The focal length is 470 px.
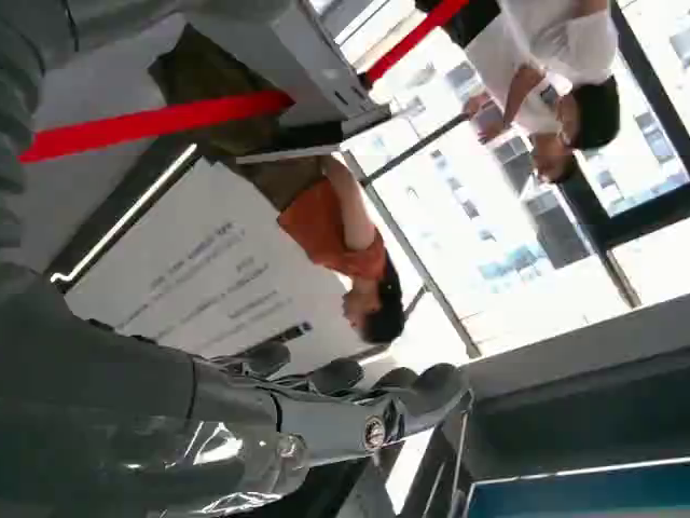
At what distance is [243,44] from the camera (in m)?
1.130

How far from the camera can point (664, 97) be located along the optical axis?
96.68 inches

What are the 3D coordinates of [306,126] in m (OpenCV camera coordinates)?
(-0.096, -0.328, 1.160)

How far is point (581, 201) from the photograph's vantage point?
2.774m

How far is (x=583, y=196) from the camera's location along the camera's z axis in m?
2.770

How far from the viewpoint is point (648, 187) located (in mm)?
2630

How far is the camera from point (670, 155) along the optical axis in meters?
2.535

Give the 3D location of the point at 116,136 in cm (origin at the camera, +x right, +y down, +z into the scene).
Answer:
(-40.9, -21.9, 82.9)

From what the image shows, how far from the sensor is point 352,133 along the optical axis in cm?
106.7

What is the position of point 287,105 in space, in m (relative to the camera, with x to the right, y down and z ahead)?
(-0.147, -0.390, 1.185)

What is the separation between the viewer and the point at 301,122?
3.818ft

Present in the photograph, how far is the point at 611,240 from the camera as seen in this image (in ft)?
8.997
